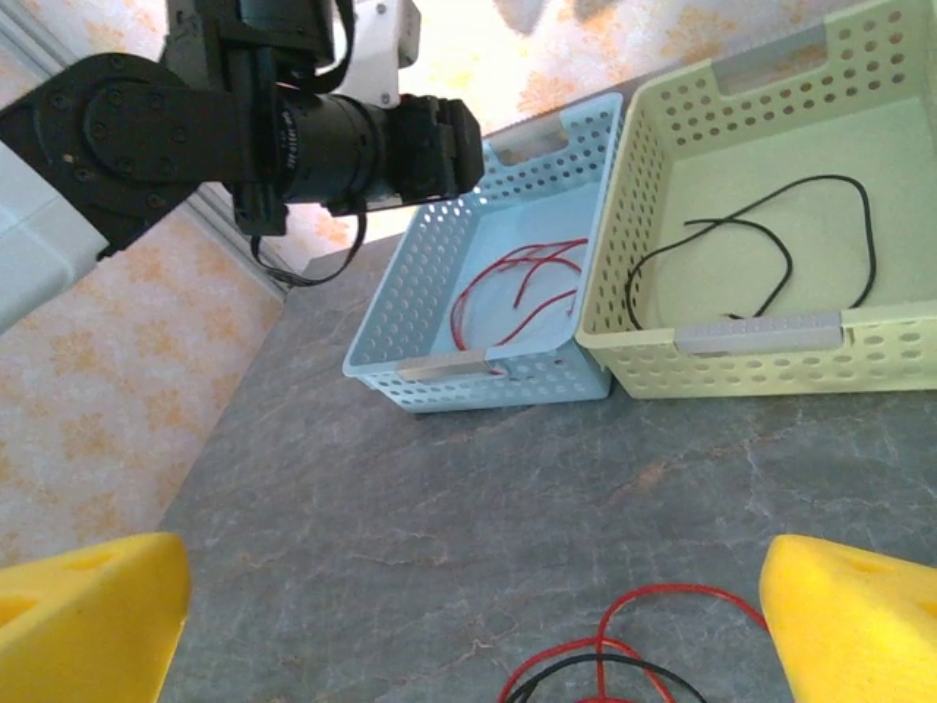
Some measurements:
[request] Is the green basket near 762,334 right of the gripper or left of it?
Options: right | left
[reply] right
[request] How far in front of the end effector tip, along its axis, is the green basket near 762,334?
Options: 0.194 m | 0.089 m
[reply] 0.194 m
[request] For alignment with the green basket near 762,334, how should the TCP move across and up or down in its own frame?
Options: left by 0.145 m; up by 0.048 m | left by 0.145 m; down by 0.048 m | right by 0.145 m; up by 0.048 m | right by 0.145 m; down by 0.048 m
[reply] right by 0.145 m; down by 0.048 m
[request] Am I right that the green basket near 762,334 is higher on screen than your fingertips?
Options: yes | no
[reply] yes
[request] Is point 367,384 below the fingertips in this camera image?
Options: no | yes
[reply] no
